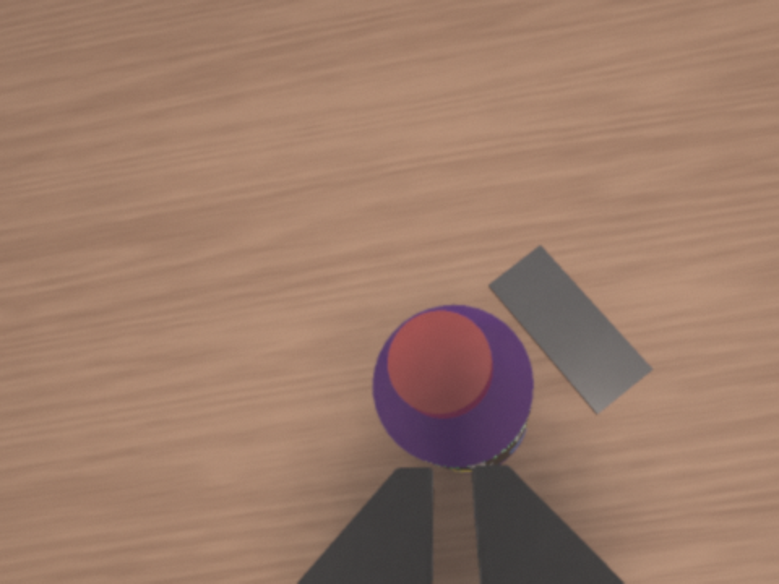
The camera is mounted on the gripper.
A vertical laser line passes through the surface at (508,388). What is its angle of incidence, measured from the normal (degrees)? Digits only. 60
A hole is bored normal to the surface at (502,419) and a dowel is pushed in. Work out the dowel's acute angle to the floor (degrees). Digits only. 30
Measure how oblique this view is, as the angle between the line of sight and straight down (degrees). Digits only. 20
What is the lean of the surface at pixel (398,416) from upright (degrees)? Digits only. 30
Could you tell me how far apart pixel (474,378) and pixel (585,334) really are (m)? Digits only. 0.138
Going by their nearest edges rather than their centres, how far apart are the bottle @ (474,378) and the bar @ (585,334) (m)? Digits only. 0.018
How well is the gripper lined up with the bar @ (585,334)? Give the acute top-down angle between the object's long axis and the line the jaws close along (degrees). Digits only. 54
